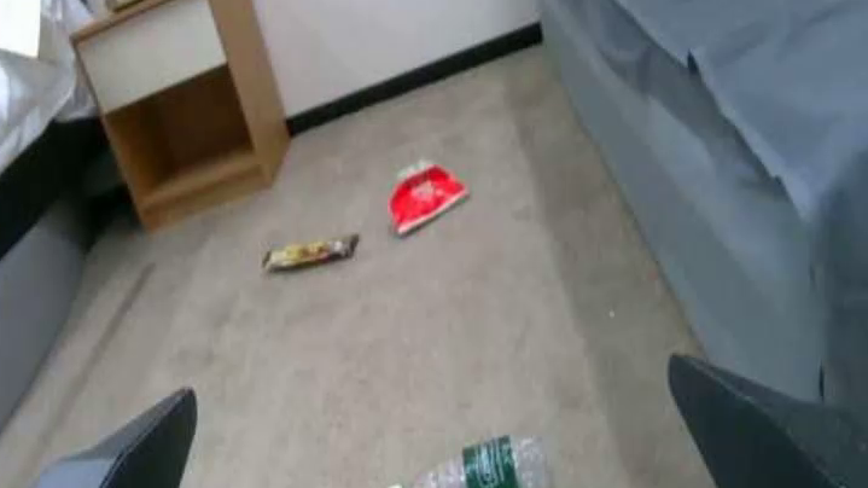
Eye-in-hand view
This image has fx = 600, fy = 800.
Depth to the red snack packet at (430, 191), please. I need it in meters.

1.22 meters

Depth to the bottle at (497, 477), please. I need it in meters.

0.62 meters

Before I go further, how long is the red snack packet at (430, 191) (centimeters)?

14 centimeters

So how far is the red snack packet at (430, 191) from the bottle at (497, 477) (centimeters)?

68 centimeters

